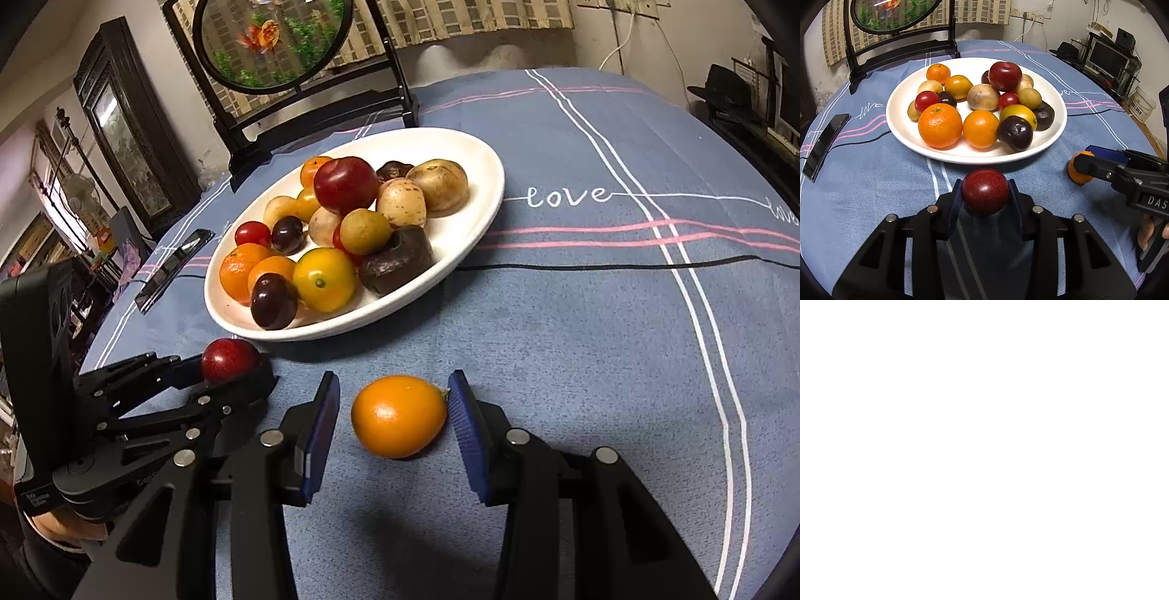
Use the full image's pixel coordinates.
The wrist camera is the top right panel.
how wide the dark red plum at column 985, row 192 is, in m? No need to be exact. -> 0.03 m
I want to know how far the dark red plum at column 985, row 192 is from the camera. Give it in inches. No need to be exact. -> 4 in
